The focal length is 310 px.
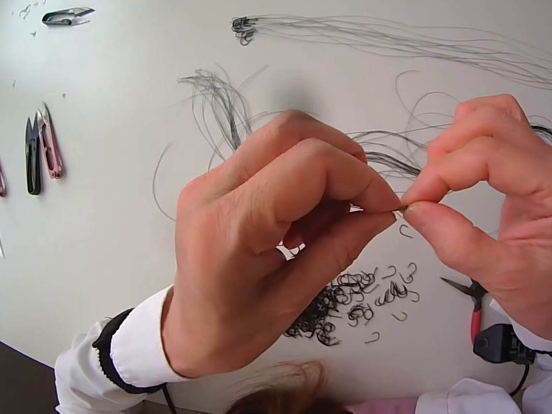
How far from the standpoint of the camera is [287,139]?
0.336 feet

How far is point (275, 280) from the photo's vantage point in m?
0.107

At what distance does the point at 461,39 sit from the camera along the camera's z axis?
0.248m

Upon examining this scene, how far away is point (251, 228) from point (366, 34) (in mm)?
255

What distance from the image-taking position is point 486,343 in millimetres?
189

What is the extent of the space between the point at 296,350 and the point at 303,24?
303 mm

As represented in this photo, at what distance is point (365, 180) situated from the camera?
99 millimetres

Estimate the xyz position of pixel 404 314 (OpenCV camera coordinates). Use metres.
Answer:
(0.114, 0.098, 0.251)

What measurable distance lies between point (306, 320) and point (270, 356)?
4.9 centimetres

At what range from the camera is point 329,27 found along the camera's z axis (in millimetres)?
256

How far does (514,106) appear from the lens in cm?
10.8

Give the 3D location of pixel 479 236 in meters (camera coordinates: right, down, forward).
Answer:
(0.074, 0.011, 0.095)

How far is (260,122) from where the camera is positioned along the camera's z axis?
0.261 metres

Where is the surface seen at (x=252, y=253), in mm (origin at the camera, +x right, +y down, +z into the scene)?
(-7, 13, 90)

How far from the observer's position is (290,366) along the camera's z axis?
256 mm
